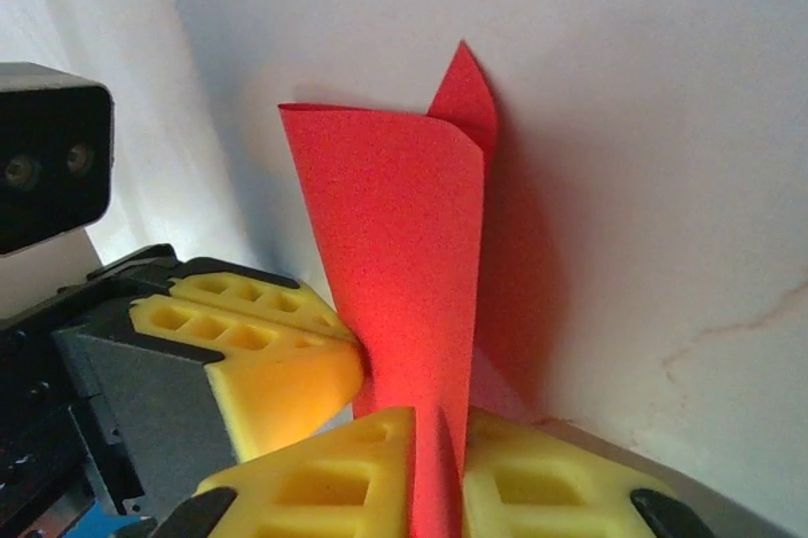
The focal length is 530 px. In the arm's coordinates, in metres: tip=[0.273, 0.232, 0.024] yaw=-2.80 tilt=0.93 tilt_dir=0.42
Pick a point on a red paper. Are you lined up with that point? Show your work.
Red paper: pixel (391, 180)
Spot straight below the gripper: (493, 395)
Offset right in the picture: about -0.027 m
Offset up in the picture: about 0.036 m
Picture right, in the arm's axes = (cos(yaw), sin(yaw)) = (cos(-2.80), sin(-2.80)) = (-0.942, -0.335)
Picture up, in the arm's axes = (-sin(yaw), cos(yaw)) = (0.335, -0.942)
Move = offset right * picture right + offset up * picture up = -0.027 * (-0.942, -0.335) + 0.036 * (0.335, -0.942) = (0.037, -0.025) m
New position = tip + move = (0.273, 0.232) + (0.037, -0.025) = (0.310, 0.207) m
Distance to move = sqrt(0.037^2 + (-0.025)^2) = 0.045 m
Lined up (within 0.02 m)? 0.045 >= 0.02, so no
